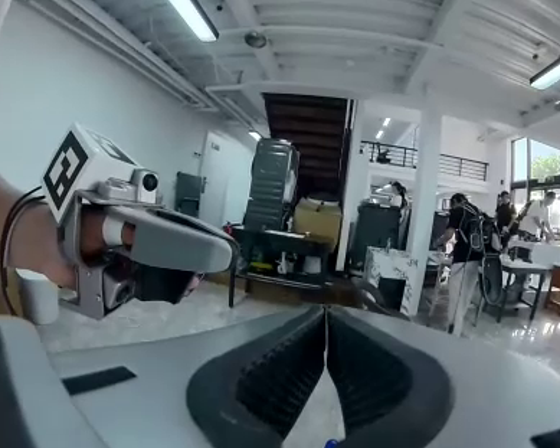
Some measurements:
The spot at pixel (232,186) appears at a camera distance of 5.35 metres.
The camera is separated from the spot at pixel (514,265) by 1.83 metres.
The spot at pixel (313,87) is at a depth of 2.40 metres.
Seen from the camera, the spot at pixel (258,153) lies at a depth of 2.89 metres.
